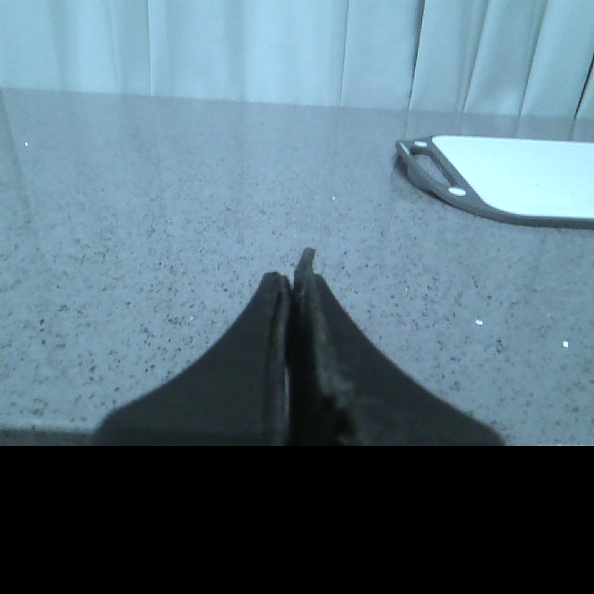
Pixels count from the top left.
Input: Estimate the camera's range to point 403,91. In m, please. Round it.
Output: 0.75 metres
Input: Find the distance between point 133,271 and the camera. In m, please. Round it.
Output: 0.28 metres
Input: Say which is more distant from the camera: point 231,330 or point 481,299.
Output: Point 481,299
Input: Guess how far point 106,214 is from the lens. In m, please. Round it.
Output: 0.36 metres
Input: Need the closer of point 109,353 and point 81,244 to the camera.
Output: Point 109,353
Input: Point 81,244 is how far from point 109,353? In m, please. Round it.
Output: 0.12 metres
